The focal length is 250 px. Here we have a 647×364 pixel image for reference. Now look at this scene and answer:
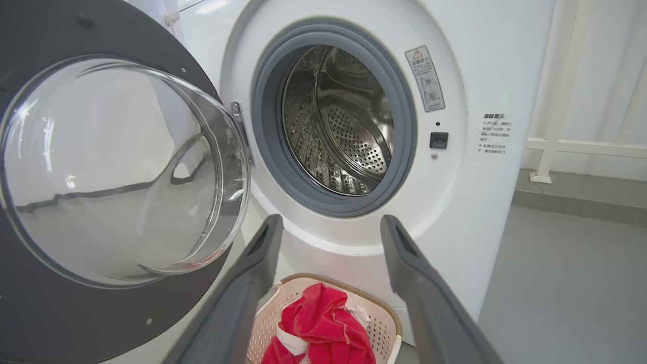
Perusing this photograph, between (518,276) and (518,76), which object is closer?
(518,76)

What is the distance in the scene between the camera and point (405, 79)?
1.077 ft

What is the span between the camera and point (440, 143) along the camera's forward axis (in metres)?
0.336

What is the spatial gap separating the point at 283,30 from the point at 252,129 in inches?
7.91

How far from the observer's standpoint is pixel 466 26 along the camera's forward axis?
25.5cm

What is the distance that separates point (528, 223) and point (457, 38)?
2.996 feet

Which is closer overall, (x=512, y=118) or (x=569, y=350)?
(x=512, y=118)

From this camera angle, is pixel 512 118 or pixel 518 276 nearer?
pixel 512 118

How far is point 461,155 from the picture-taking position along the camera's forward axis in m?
0.322

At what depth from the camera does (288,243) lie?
1.980 feet

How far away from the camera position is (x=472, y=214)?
0.338 m

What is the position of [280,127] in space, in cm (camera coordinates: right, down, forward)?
(-9.4, -17.3, 56.3)

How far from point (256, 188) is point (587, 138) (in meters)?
1.250

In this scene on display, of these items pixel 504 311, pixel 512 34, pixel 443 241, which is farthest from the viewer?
pixel 504 311

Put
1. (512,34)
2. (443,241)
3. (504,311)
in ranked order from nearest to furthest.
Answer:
(512,34) < (443,241) < (504,311)

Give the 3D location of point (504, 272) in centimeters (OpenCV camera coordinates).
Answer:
(53.3, 20.2, 71.3)

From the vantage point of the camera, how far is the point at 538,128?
975 millimetres

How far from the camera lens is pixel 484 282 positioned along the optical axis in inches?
14.62

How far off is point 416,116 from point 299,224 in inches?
13.46

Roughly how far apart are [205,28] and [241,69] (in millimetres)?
95

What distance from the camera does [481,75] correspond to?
0.267 metres

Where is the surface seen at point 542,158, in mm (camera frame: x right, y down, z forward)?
(897, -184, 983)

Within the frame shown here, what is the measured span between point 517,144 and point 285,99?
0.431m
